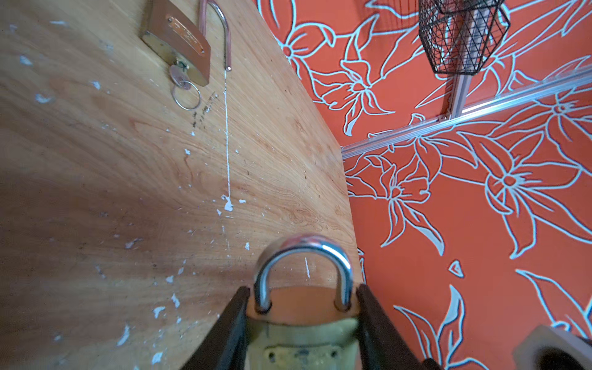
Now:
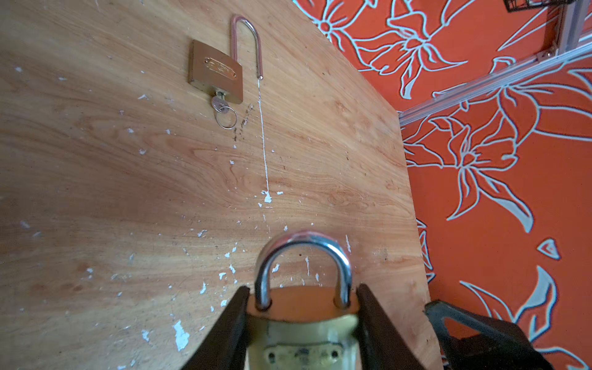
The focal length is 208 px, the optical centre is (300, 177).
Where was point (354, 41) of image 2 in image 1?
[311, 72]
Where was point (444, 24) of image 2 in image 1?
[382, 77]
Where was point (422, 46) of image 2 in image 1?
[364, 91]
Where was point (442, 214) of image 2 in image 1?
[377, 241]
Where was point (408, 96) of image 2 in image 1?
[349, 133]
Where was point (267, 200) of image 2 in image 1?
[228, 207]
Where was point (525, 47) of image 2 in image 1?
[431, 109]
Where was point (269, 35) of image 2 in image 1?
[238, 33]
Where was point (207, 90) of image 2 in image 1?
[165, 55]
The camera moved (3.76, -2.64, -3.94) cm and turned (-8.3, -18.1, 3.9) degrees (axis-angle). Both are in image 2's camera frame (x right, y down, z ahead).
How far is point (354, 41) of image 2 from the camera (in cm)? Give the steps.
Match in image 1: (311, 72)
Lens distortion: small, but non-square pixels can throw off triangulation
Estimated depth ~ 50.5 cm
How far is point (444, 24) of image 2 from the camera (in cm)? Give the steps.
Match in image 1: (382, 77)
Lens distortion: small, but non-square pixels can throw off triangulation
Estimated depth ~ 47.2 cm
